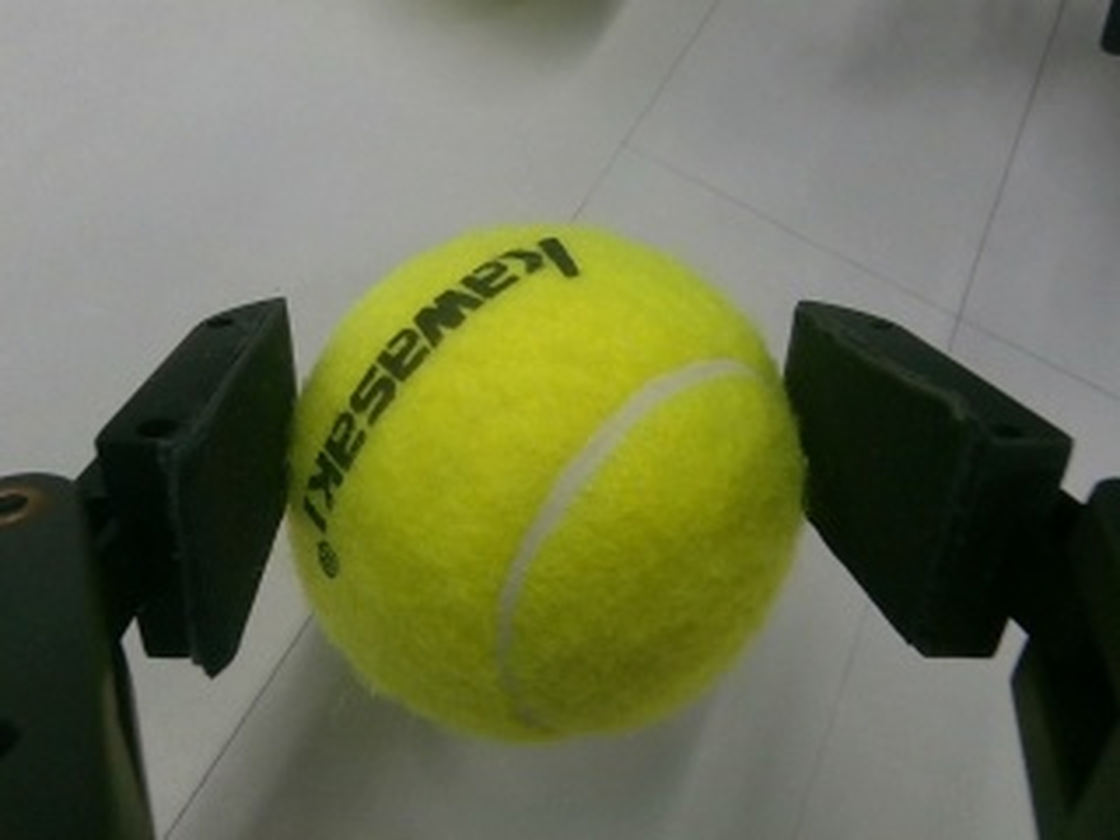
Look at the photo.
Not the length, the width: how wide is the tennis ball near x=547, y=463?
0.054 m
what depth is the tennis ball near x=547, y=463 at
0.065 m
